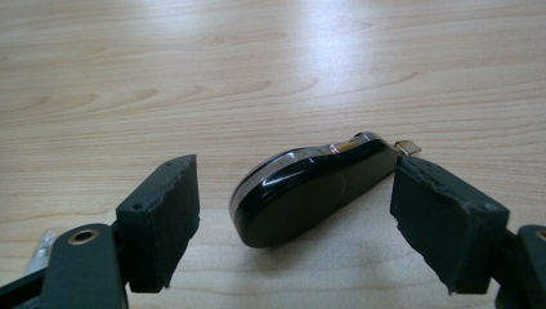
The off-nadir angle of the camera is 35 degrees.
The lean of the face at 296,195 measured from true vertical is 9 degrees.
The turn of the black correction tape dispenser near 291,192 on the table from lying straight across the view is 26 degrees.
